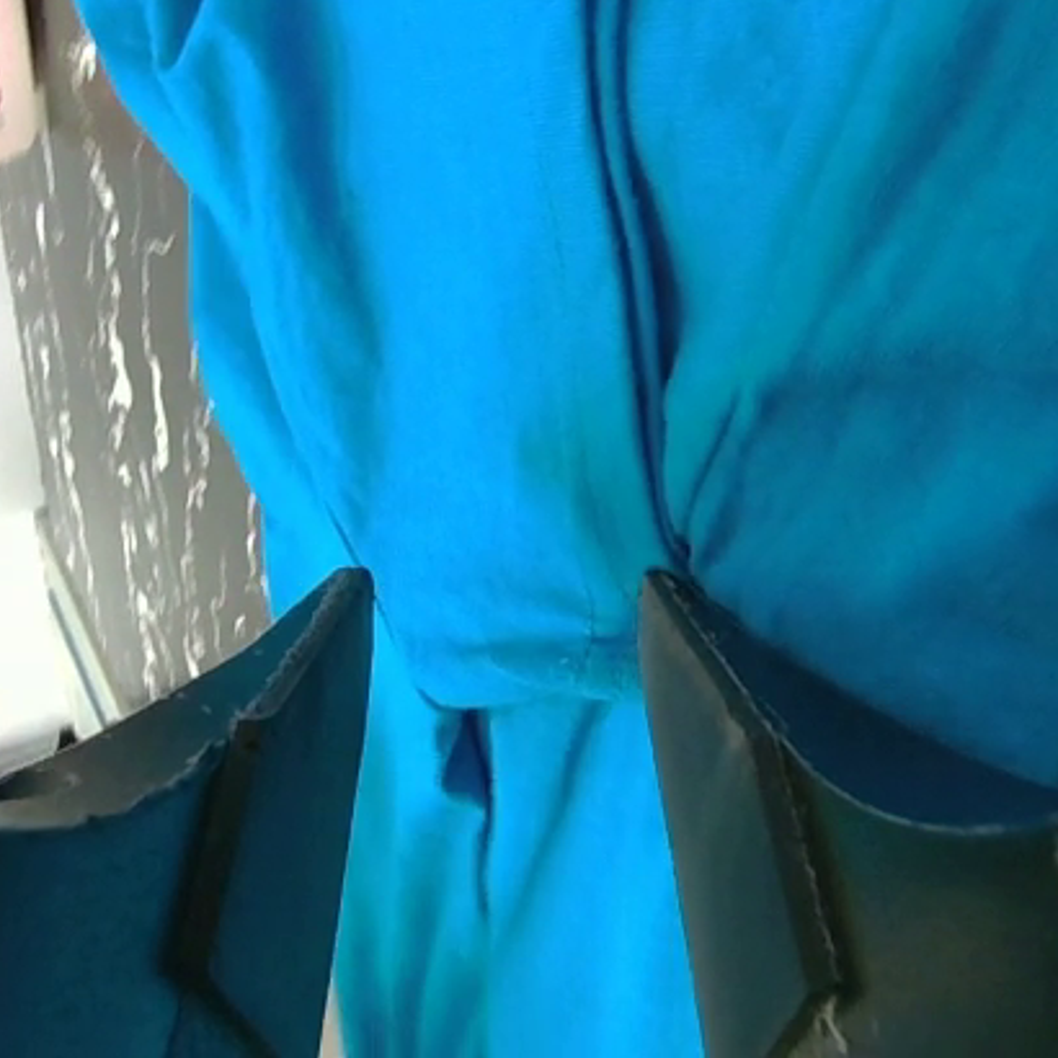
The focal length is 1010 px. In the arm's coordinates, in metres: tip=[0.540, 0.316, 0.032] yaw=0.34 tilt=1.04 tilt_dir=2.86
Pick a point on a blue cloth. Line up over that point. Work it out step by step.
Blue cloth: at (762, 210)
Where the gripper would land: (572, 561)
Offset right in the image ≈ 0.028 m
Offset up in the image ≈ 0.055 m
Image right, in the arm's axes = (cos(yaw), sin(yaw)) = (cos(0.34), sin(0.34)) = (0.943, 0.333)
Image up, in the arm's axes = (-sin(yaw), cos(yaw)) = (-0.333, 0.943)
Move = offset right × image right + offset up × image up = 0.028 × (0.943, 0.333) + 0.055 × (-0.333, 0.943) = (0.008, 0.061) m
Goal = tip + move = (0.540, 0.316) + (0.008, 0.061) = (0.548, 0.377) m
Length of the move = √(0.008² + 0.061²) = 0.062 m
Lined up to begin with (within 0.02 m)? 0.062 ≥ 0.02, so no
